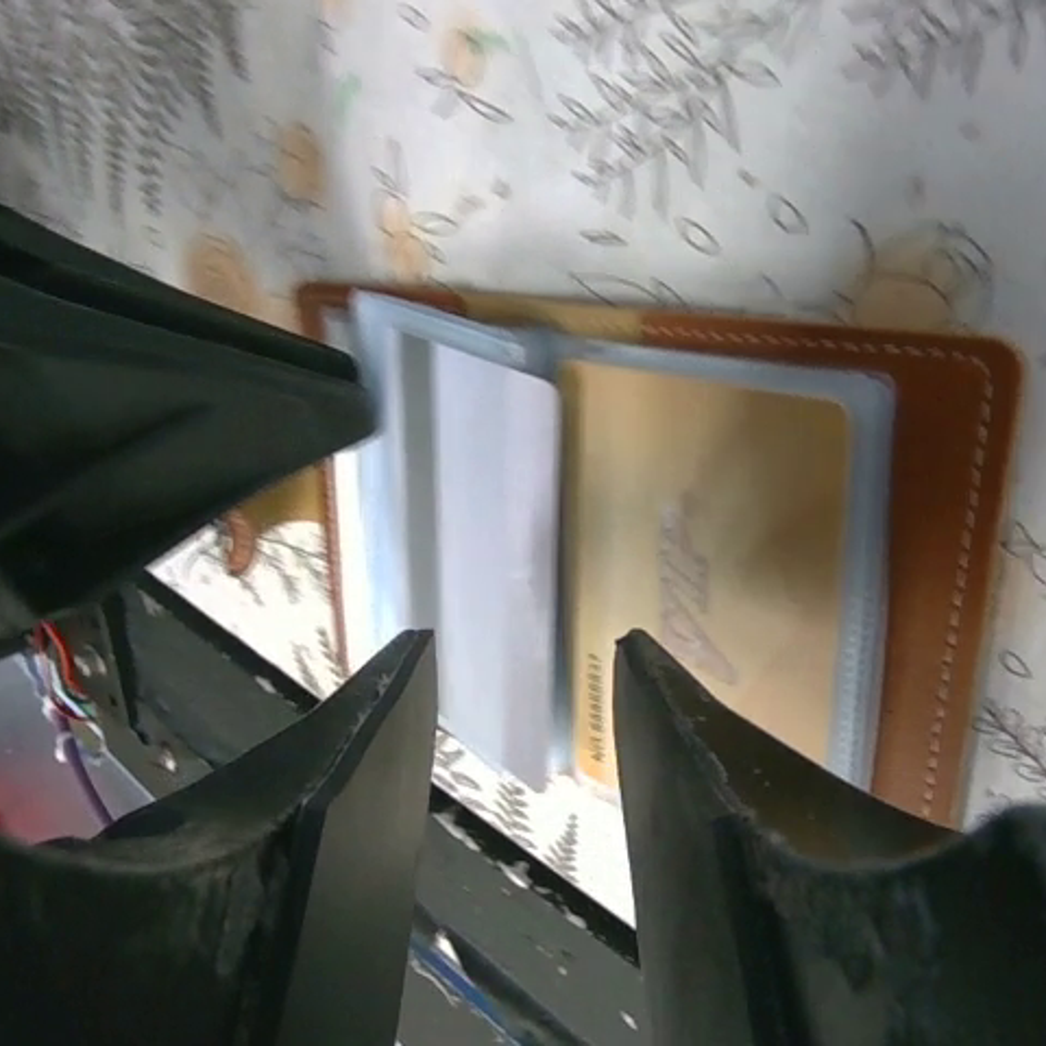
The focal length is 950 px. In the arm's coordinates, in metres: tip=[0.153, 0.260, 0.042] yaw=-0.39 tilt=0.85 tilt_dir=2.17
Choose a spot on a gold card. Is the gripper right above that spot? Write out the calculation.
Gold card: pixel (707, 463)
Where the gripper would land: (665, 568)
Error right in the picture ≈ 0.007 m
Error up in the picture ≈ 0.023 m
Picture right, in the arm's axes = (cos(yaw), sin(yaw)) = (cos(-0.39), sin(-0.39)) = (0.925, -0.380)
Picture up, in the arm's axes = (-sin(yaw), cos(yaw)) = (0.380, 0.925)
Move = error right · picture right + error up · picture up = 0.007 · (0.925, -0.380) + 0.023 · (0.380, 0.925) = (0.015, 0.019) m
Goal = tip + move = (0.153, 0.260) + (0.015, 0.019) = (0.168, 0.279) m
Length of the move = √(0.015² + 0.019²) = 0.024 m
Lined up (within 0.02 m)? 0.024 ≥ 0.02, so no
